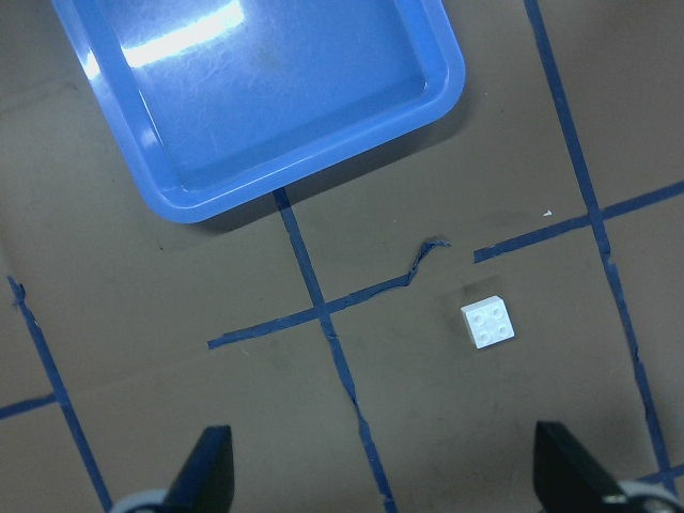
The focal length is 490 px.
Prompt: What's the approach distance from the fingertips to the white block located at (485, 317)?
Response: 24.5 cm

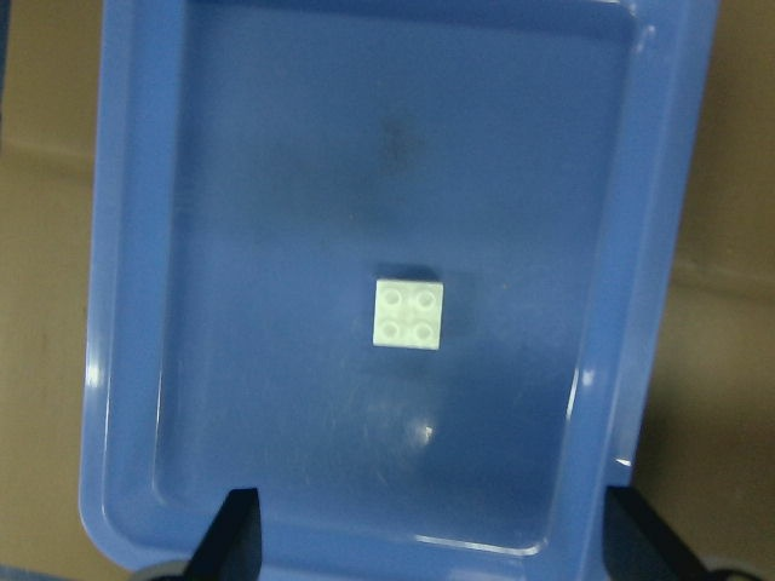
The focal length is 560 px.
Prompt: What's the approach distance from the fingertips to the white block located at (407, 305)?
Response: 11.8 cm

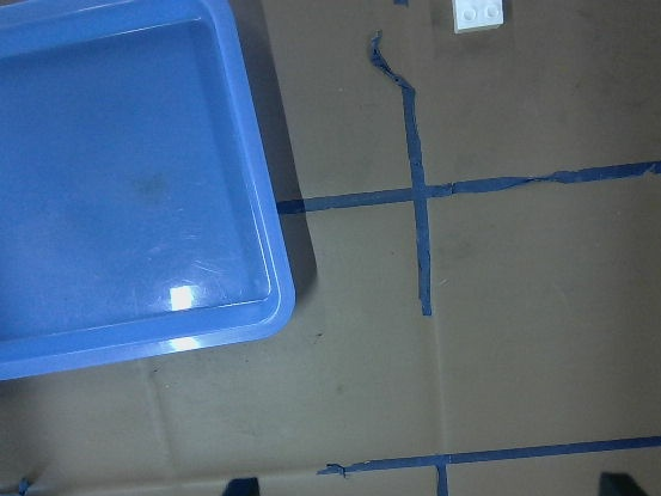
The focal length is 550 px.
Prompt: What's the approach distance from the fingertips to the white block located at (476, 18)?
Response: 24.0 cm

